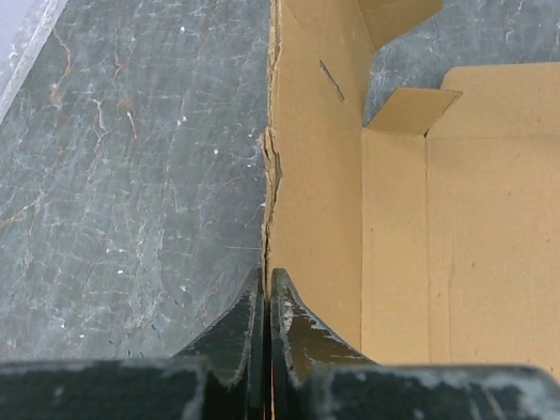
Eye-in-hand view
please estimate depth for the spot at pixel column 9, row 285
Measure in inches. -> 16.7
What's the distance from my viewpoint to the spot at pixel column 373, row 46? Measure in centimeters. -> 38.2
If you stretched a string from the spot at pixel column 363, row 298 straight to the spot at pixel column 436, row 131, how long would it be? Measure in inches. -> 6.2
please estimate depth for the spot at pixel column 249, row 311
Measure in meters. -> 0.100
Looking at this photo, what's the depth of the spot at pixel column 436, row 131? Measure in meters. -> 0.364
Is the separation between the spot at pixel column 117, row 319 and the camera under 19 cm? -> No.
